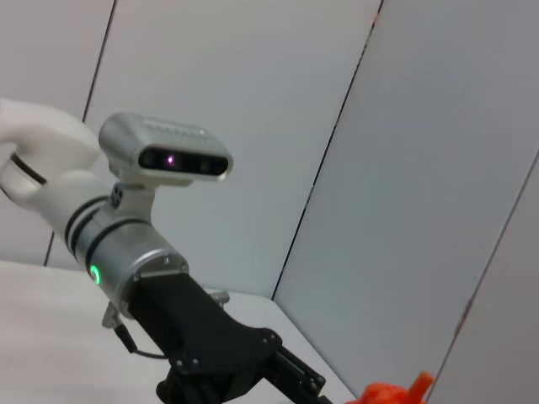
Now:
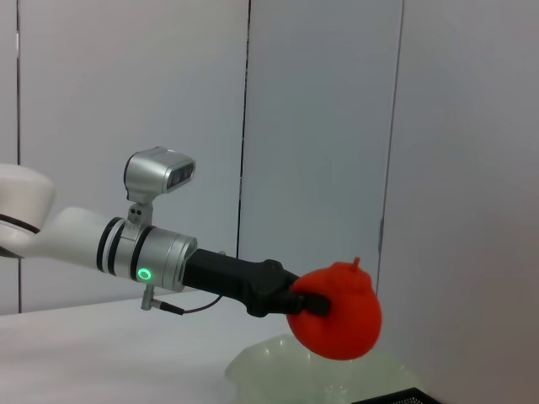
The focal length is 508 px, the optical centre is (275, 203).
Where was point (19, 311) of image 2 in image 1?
[44, 264]
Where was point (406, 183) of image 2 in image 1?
[515, 272]
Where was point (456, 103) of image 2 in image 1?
out of view
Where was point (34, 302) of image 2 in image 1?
[63, 260]
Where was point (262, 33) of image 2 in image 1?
[385, 39]
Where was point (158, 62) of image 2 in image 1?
[263, 43]
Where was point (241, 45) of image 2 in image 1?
[356, 47]
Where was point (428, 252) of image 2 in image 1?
[519, 363]
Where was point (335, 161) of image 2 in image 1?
[430, 211]
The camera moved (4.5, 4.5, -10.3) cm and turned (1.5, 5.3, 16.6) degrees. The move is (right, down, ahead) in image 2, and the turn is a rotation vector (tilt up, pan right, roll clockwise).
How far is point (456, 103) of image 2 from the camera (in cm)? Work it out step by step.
Match in image 1: out of view, so can't triangulate
Estimated depth ~ 60.3 cm
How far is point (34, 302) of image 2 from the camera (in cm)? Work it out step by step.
Match in image 1: (63, 260)
Lens distortion: small
Corrected for the turn = (63, 260) rotated by (-1.5, -5.3, -16.6) degrees = (34, 344)
Parallax in y = 344 - 302 = 42 px
Pixels from centre = 344 - 203 = 141 px
Depth = (focal length * move down - pixels from centre * move ahead) / parallax = (508 * 4.5 - 141 * (-10.3)) / 42 = (2286 - (-1452.3)) / 42 = 3738.3 / 42 = 89.0 cm
